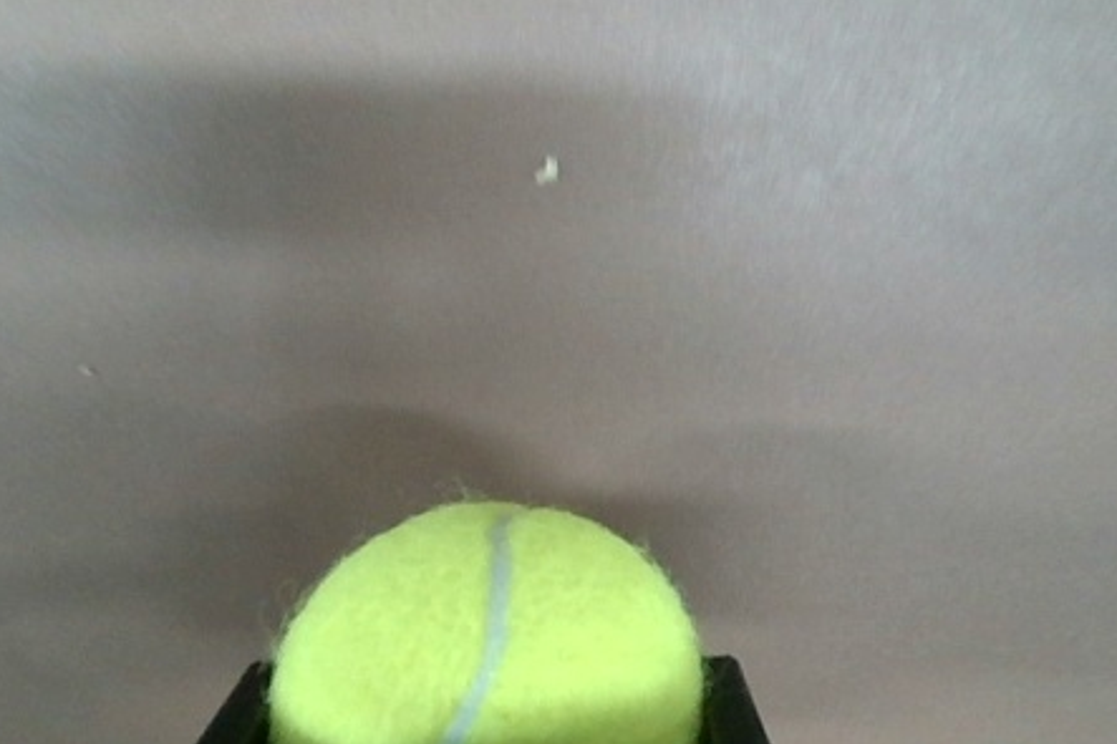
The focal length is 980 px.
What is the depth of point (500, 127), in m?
0.194
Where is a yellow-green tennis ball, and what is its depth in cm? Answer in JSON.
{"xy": [487, 682], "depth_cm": 12.8}
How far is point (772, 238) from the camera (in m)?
0.197
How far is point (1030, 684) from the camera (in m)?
0.216
